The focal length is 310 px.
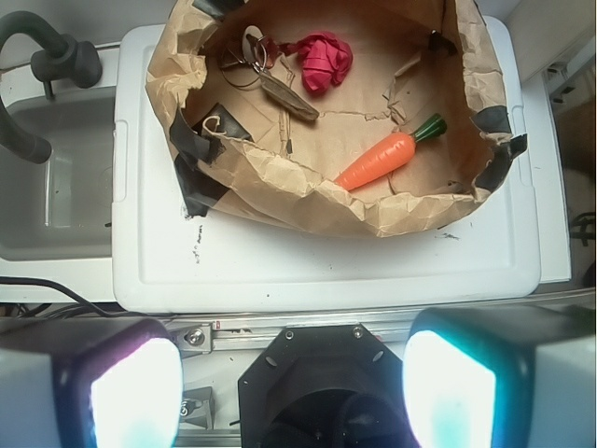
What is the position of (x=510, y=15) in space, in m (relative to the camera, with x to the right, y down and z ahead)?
(0.245, -0.230, 0.296)

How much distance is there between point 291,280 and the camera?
0.29 metres

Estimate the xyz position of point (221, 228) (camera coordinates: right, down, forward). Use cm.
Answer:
(-5.9, 0.0, 29.4)

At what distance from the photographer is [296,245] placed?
29.1 centimetres

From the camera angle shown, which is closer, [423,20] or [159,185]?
[423,20]

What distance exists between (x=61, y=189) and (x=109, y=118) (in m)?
0.10

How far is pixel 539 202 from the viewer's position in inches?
11.40

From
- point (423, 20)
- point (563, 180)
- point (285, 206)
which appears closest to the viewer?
point (285, 206)

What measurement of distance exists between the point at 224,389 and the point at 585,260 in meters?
0.39

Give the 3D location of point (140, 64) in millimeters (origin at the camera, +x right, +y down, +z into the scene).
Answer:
(-150, -171, 310)

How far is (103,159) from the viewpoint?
32.4 cm

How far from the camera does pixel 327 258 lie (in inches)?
11.39

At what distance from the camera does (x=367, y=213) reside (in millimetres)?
192

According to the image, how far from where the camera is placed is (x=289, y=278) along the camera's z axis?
289mm

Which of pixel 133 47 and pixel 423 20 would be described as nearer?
pixel 423 20

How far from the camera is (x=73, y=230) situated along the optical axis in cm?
32.7

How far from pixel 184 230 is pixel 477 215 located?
28.3 cm

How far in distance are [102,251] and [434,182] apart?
13.36 inches

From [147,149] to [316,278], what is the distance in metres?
0.21

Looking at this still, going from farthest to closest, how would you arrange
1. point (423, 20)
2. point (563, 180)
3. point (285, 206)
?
point (563, 180)
point (423, 20)
point (285, 206)

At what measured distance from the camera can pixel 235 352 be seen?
28.7 cm

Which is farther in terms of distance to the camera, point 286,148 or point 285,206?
point 286,148

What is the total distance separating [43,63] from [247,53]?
20.7 centimetres
